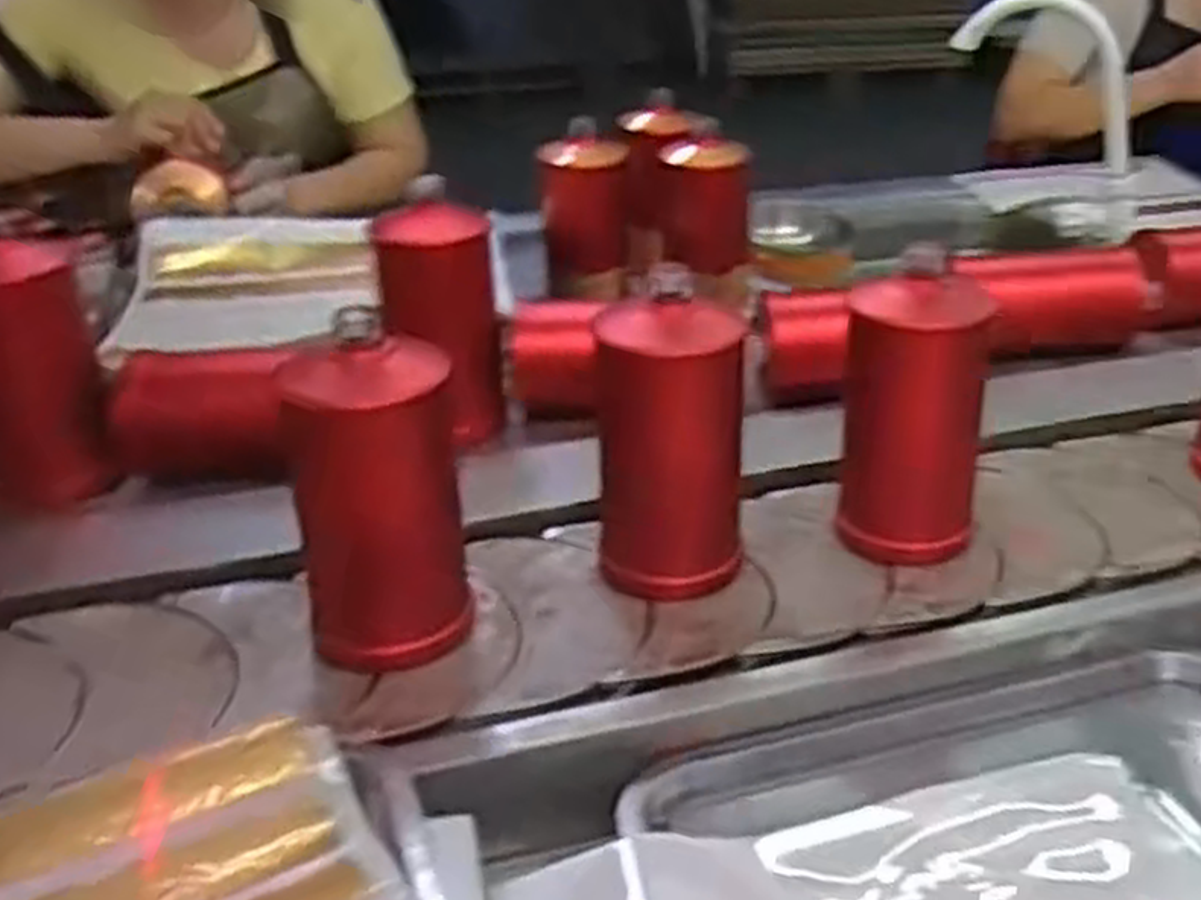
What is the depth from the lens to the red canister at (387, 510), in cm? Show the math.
Opposite edges: (357, 305), (392, 670)
Physical span across the view ≈ 19.4 cm
Span in the image = √((392 - 357)² + (670 - 305)²) = 367 px
Focal length ≈ 1210 px
Distance from the camera = focal length · physical span / span in the image = 1210 · 19.4 / 367 = 64.0 cm
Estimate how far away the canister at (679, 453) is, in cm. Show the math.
Opposite edges: (671, 264), (671, 600)
Physical span across the view ≈ 19.6 cm
Span in the image = 600 - 264 = 336 px
Distance from the camera = focal length · physical span / span in the image = 1210 · 19.6 / 336 = 70.6 cm
